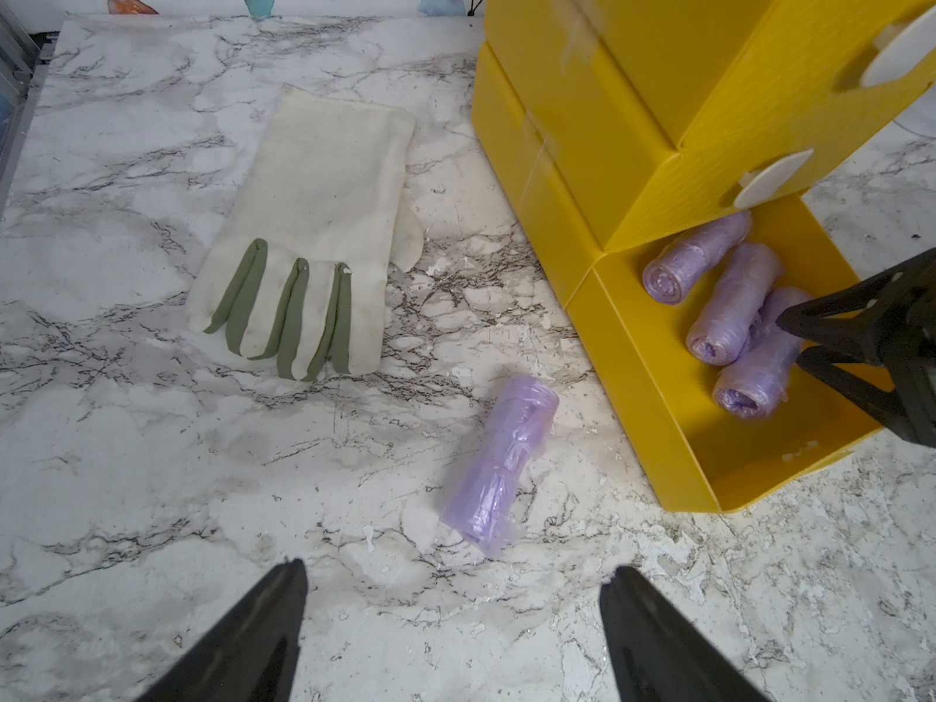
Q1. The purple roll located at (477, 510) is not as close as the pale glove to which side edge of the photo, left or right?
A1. left

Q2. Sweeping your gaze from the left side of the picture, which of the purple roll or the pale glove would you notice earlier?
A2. the pale glove

